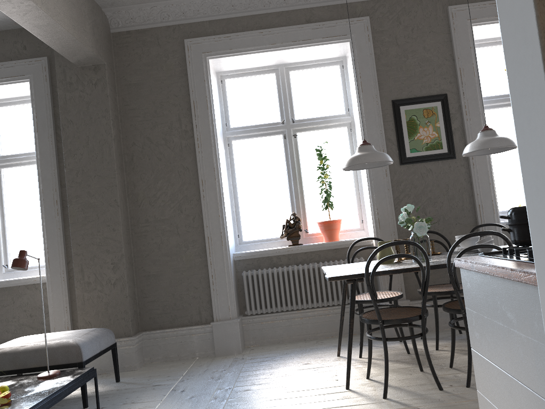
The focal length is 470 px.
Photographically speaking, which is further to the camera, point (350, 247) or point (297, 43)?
point (297, 43)

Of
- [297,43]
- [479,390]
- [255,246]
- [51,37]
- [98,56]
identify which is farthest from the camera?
[255,246]

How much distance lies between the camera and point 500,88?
8.38 meters

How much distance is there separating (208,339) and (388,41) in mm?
3249

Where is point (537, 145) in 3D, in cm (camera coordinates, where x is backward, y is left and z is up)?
(-108, -56, 14)

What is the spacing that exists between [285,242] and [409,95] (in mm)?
1854

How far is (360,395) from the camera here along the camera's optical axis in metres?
2.88

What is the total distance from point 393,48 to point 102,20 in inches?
107

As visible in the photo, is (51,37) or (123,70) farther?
(123,70)

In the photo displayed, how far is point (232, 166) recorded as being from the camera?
483 cm

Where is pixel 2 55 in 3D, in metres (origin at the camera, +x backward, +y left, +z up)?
(-4.55, 2.80, 1.44)

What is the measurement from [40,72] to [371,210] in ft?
11.2

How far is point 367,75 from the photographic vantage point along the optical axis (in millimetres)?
4417

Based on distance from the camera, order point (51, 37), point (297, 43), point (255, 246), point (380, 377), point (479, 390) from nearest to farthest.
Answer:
point (479, 390), point (380, 377), point (51, 37), point (297, 43), point (255, 246)

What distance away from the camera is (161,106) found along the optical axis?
448 cm

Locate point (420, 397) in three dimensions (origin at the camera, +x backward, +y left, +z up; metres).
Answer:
(-2.74, -0.74, -1.12)

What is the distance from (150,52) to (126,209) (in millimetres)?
1511

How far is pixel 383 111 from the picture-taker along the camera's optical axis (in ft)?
14.5

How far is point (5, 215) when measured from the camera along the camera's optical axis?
487 cm

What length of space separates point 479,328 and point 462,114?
307cm

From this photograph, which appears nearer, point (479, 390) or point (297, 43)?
point (479, 390)

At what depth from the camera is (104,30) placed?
436 cm

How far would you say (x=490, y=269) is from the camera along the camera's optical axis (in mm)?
1555
